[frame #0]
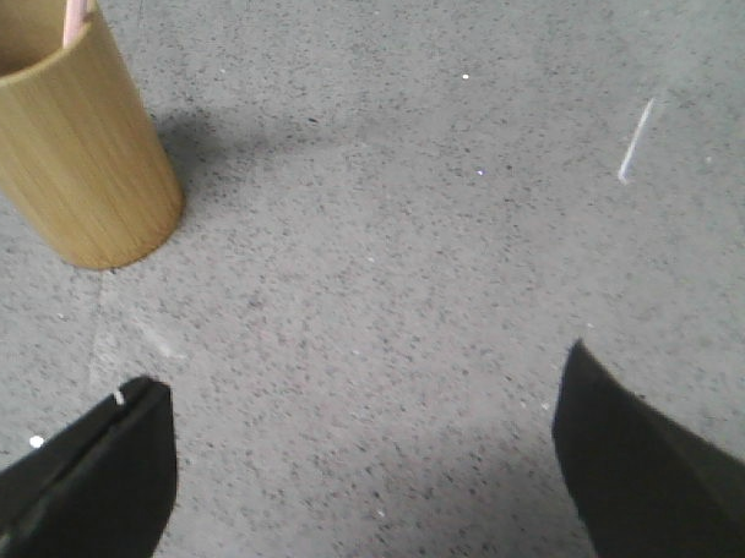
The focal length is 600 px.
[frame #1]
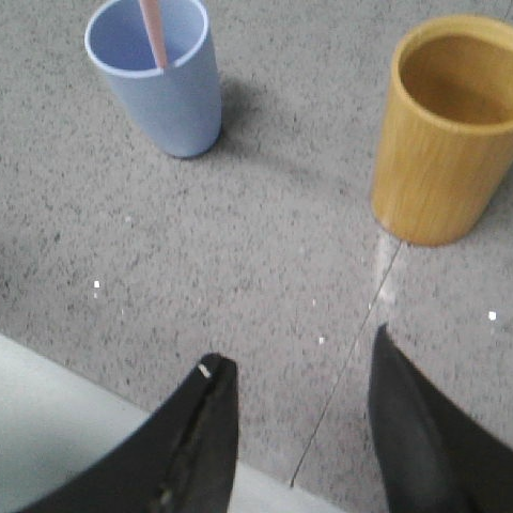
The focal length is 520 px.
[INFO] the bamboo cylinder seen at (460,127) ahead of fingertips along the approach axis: 16.2 centimeters
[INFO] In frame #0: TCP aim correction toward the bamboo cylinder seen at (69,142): left 12.4 centimeters; up 2.3 centimeters
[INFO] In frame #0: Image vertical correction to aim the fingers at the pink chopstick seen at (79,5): up
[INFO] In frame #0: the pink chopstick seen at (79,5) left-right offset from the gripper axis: left 11.1 centimeters
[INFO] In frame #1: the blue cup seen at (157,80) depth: 32.0 centimeters
